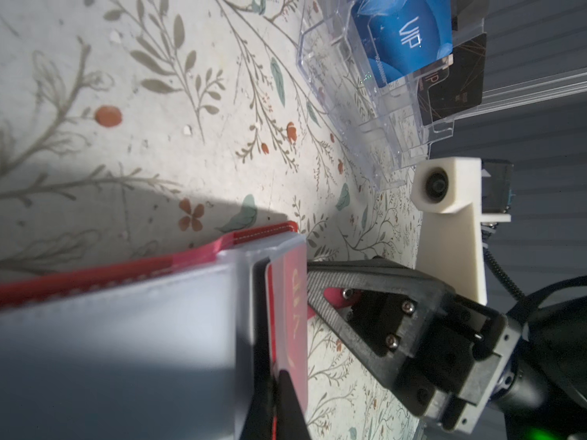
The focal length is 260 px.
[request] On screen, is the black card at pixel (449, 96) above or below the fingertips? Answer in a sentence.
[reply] In the picture, the black card at pixel (449, 96) is above the fingertips.
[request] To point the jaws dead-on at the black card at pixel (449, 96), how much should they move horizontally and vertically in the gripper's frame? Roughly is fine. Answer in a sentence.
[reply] To center the black card at pixel (449, 96) on the tool axis, the gripper moves 17 centimetres to the right and 8 centimetres up.
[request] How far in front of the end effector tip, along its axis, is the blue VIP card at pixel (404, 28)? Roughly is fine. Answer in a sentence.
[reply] The approach-axis offset between the TCP and the blue VIP card at pixel (404, 28) is 16 centimetres.
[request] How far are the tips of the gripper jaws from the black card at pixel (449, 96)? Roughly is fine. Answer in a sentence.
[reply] The straight-line distance between the gripper tips and the black card at pixel (449, 96) is 29 centimetres.
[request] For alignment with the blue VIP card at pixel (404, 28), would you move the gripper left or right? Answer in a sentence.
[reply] Aligning the TCP with the blue VIP card at pixel (404, 28) requires a shift to the right.
